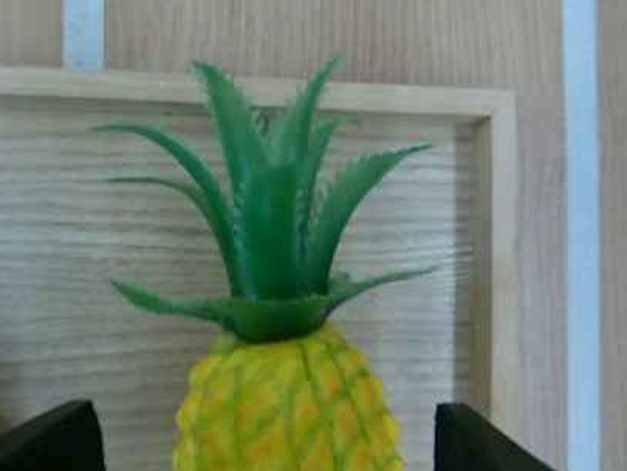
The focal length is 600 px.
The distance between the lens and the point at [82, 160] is 18.2 cm.
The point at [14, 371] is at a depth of 17.7 cm.
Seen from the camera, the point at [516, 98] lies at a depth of 20.5 cm.
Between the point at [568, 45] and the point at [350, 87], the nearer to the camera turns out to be the point at [350, 87].
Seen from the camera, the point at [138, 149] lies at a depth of 18.3 cm.
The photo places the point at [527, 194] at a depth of 20.4 cm.
